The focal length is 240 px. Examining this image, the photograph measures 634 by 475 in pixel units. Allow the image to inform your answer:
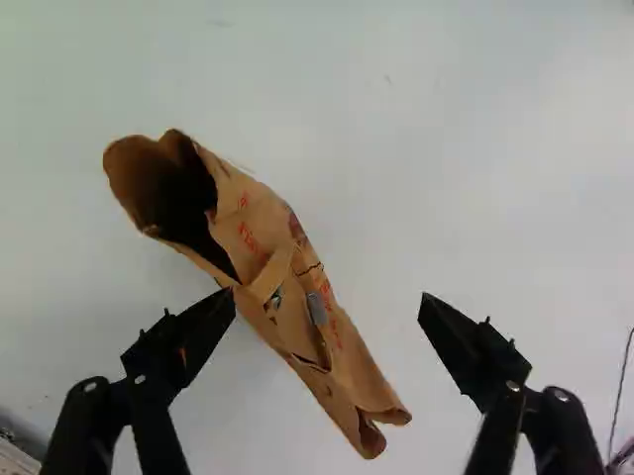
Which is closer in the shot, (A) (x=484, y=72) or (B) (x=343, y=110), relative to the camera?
(B) (x=343, y=110)

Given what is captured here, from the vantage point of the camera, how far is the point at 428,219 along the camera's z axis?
0.638m

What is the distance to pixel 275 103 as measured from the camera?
478 millimetres

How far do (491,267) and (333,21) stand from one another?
0.789 meters

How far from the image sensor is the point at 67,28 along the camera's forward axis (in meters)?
0.355

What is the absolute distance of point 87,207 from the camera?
0.398 metres

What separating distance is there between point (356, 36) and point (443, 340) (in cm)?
63.9

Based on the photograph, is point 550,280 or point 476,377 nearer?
point 476,377

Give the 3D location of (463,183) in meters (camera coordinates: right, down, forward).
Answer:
(0.387, -0.178, 0.666)

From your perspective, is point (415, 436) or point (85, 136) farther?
point (415, 436)

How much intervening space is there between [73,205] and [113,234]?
2.87 inches

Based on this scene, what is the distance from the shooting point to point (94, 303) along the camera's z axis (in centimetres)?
41.7

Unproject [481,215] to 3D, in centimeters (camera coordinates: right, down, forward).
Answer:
(46.6, -9.4, 70.5)

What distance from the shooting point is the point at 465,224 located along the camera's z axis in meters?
0.686

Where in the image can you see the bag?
(286, 286)

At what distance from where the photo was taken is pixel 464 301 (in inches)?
28.41

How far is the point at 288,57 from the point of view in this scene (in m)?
0.476

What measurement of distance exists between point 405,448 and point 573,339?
726 mm
